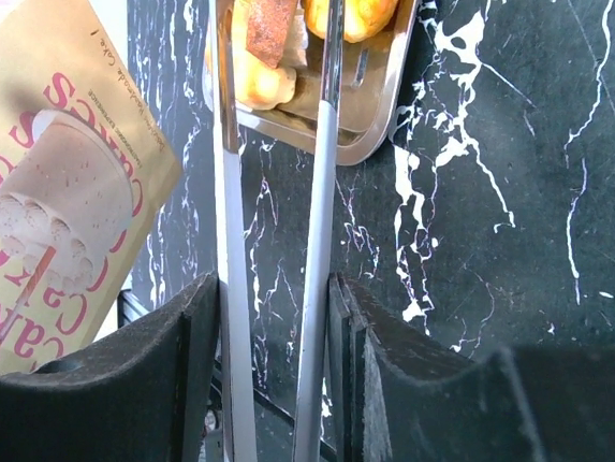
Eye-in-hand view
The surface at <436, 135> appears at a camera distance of twenty-three centimetres.
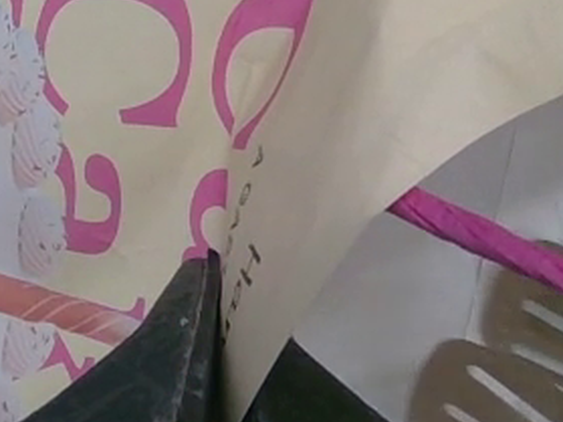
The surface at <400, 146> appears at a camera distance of ten centimetres.
